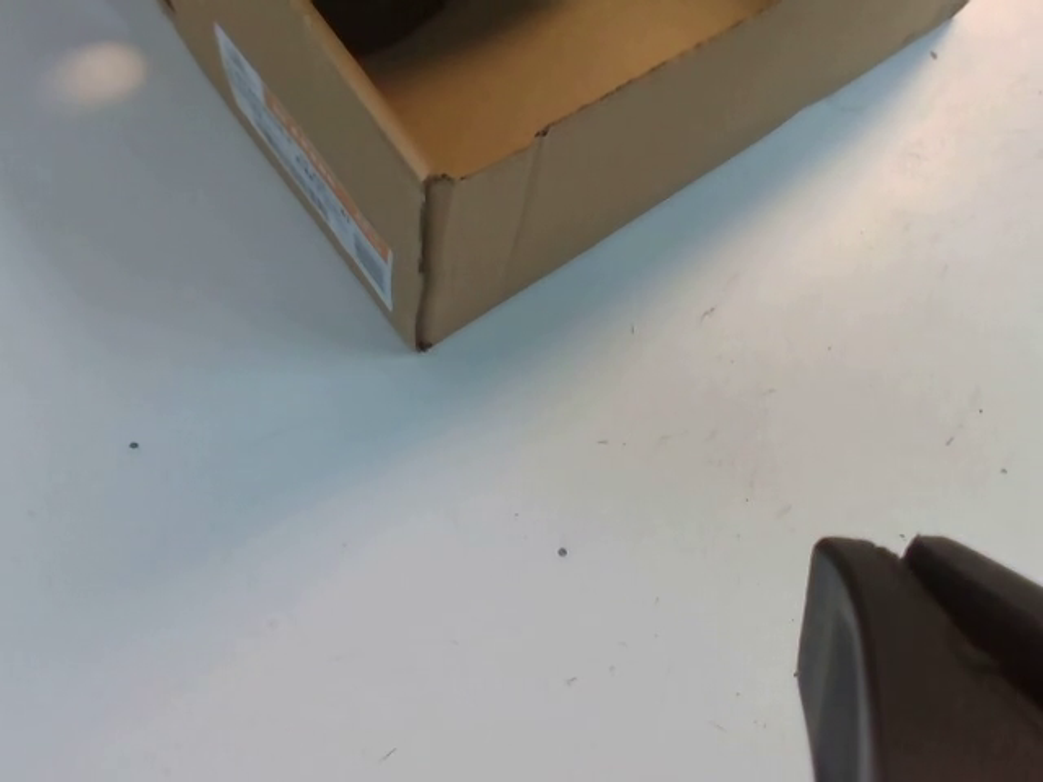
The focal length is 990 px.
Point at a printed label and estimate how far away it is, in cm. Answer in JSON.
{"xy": [284, 137], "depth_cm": 34.5}
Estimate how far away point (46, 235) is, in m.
0.370
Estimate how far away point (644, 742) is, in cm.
34.2
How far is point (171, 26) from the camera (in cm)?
40.7
